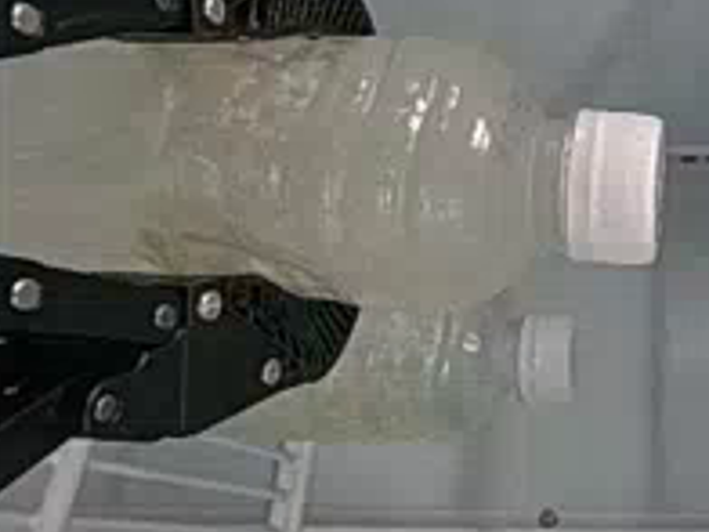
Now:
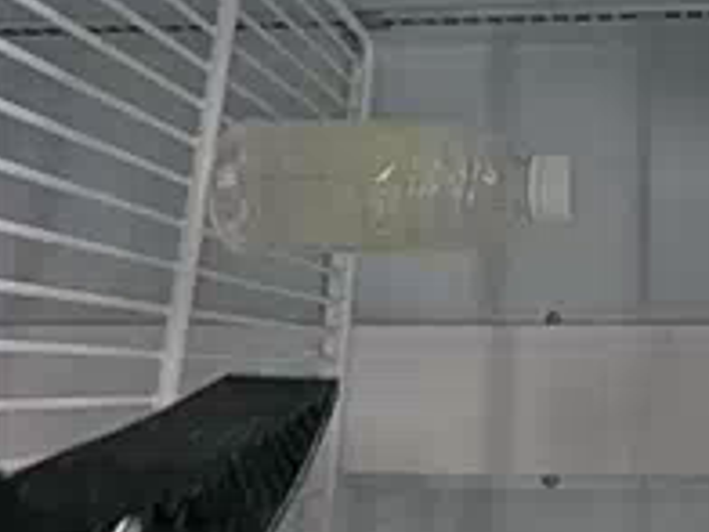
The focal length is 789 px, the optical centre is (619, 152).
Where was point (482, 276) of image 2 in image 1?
[466, 464]
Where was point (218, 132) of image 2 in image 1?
hidden
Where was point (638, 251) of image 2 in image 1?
[652, 434]
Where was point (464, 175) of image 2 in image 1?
[438, 343]
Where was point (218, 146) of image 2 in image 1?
hidden
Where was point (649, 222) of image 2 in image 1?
[664, 398]
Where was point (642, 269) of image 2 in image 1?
[656, 457]
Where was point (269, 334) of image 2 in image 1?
out of view
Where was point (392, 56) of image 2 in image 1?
hidden
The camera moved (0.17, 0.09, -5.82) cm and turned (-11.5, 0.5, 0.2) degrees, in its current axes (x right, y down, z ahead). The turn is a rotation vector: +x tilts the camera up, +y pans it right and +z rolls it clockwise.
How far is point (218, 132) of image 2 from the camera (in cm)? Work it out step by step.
Same point in image 1: hidden, so can't triangulate
Depth ≈ 32.9 cm
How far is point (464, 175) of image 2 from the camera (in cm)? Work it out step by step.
Same point in image 1: (438, 343)
Lens distortion: small
With the camera's turn undone = (438, 343) rotated by (11.5, -0.5, -0.2) degrees = (436, 182)
Shift in x = 436 − 464 = -28 px
Pixels from centre = 436 − 619 = -183 px
Depth = (focal length × move right − pixels from centre × move ahead) / shift = (789 × 0.17 − (-183) × (-5.82)) / (-28) = (134.13 − 1065.06) / (-28) = -930.93 / (-28) = 33.2 cm
